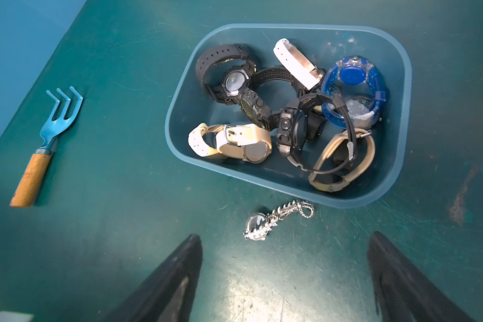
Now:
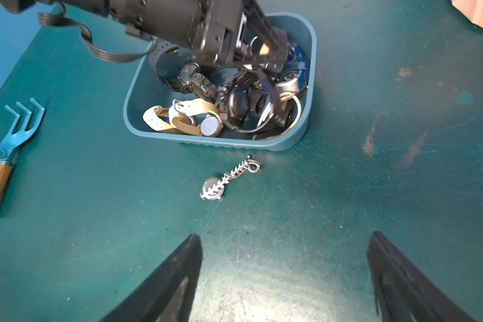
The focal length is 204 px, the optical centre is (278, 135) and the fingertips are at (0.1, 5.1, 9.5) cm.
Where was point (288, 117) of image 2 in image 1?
[355, 157]
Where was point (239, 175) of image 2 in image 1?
[288, 215]
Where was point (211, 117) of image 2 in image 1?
[261, 143]
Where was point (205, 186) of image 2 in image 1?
[249, 223]
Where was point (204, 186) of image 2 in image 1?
[248, 224]
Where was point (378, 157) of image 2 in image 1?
[470, 228]
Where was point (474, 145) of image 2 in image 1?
out of view
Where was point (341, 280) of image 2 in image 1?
out of view
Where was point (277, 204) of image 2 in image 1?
[332, 261]
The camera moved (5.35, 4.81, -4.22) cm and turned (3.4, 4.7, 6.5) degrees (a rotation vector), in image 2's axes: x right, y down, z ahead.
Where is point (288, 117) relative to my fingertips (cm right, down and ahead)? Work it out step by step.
Same point in image 1: (355, 157)
Lens distortion: small
Corrected for the turn = (355, 157) rotated by (-3.4, -4.7, -6.5) degrees = (340, 161)
Disparity in x = 340 - 288 = 52 px
Pixels from centre = 340 - 278 = 62 px
Depth = (focal length * move right - pixels from centre * move ahead) / disparity = (204 * 5.35 - 62 * (-4.22)) / 52 = (1091.4 - (-261.64)) / 52 = 1353.04 / 52 = 26.0 cm
Right of the camera ≈ 1.3 cm
Down from the camera ≈ -2.1 cm
From the fingertips = (right, down, depth) - fingertips = (1.3, -2.1, 26.0) - (0.1, 5.1, 9.5) = (1.2, -7.2, 16.5) cm
Between the fingers? no
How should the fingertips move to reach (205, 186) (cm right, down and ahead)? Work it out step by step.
Same point in image 1: (249, 223)
Lens distortion: small
Corrected for the turn = (249, 223) rotated by (-3.4, -4.7, -6.5) degrees = (242, 243)
Disparity in y = 243 - 186 = 57 px
Pixels from centre = 243 - 135 = 108 px
Depth = (focal length * move down - pixels from centre * move ahead) / disparity = (204 * 4.81 - 108 * (-4.22)) / 57 = (981.24 - (-455.76)) / 57 = 1437 / 57 = 25.2 cm
Right of the camera ≈ -9.0 cm
Down from the camera ≈ 5.8 cm
From the fingertips = (right, down, depth) - fingertips = (-9.0, 5.8, 25.2) - (0.1, 5.1, 9.5) = (-9.1, 0.7, 15.7) cm
Between the fingers? no
